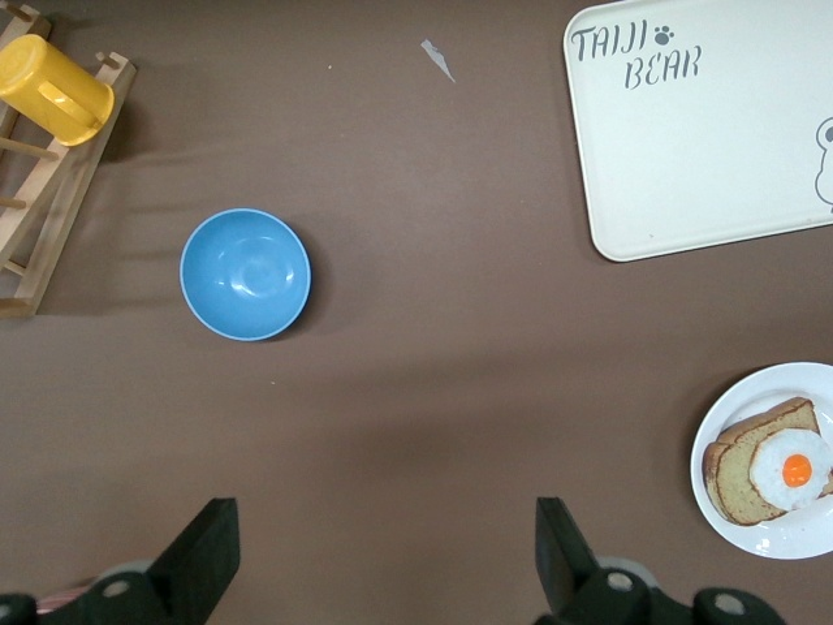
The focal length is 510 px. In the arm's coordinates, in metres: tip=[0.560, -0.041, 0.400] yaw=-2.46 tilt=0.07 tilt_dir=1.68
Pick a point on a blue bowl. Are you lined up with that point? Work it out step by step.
Blue bowl: pixel (244, 267)
Spot straight below the gripper: (424, 322)
Gap right in the image: about -0.196 m
Gap up in the image: about 0.065 m
Image right, in the arm's axes = (cos(yaw), sin(yaw)) = (cos(-2.46), sin(-2.46)) = (-0.777, -0.630)
Image up, in the arm's axes = (-sin(yaw), cos(yaw)) = (0.630, -0.777)
Move = gap right * image right + gap up * image up = -0.196 * (-0.777, -0.630) + 0.065 * (0.630, -0.777) = (0.193, 0.073) m
Goal = tip + move = (0.560, -0.041) + (0.193, 0.073) = (0.753, 0.032) m
Length of the move = sqrt(0.193^2 + 0.073^2) = 0.206 m
Lined up (within 0.02 m)? 0.206 >= 0.02, so no
